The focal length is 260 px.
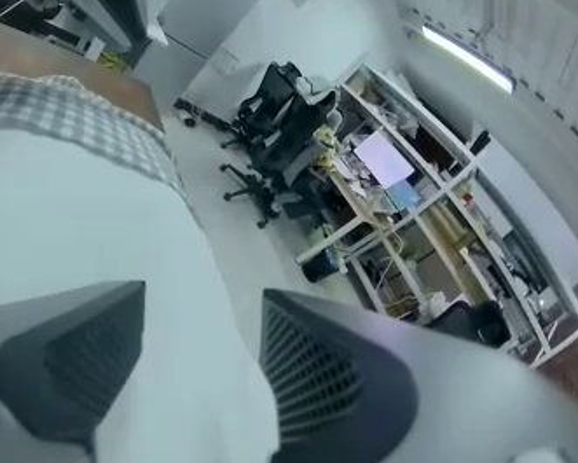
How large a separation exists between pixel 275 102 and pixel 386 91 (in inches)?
67.05

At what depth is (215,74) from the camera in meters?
2.023

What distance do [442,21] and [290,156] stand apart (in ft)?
7.920

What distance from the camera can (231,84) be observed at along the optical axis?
220.0cm

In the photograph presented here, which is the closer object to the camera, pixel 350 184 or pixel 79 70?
pixel 79 70

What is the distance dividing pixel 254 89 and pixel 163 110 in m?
1.004

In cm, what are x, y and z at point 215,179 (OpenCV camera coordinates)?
(-55.4, -39.2, 198.1)

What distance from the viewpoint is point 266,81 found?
86.45 inches

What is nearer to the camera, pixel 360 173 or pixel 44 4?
pixel 44 4

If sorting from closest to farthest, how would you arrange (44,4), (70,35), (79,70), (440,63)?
(44,4)
(79,70)
(70,35)
(440,63)

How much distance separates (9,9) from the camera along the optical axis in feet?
1.715

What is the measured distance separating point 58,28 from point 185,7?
105.3cm

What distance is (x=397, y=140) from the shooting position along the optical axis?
270.4 centimetres

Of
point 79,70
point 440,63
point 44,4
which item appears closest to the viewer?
point 44,4

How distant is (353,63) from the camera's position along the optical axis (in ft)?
9.042

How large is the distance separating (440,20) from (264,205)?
2.727m

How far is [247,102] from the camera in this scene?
228.8 centimetres

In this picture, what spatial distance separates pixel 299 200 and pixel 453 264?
4.850ft

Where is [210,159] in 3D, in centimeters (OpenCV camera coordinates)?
(-63.5, -57.8, 208.4)

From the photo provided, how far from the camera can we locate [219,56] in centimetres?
188.7

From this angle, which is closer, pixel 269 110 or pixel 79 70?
pixel 79 70

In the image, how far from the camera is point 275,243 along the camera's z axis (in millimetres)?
2134

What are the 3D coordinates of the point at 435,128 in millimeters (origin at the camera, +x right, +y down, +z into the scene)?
(1601, -984, 2665)
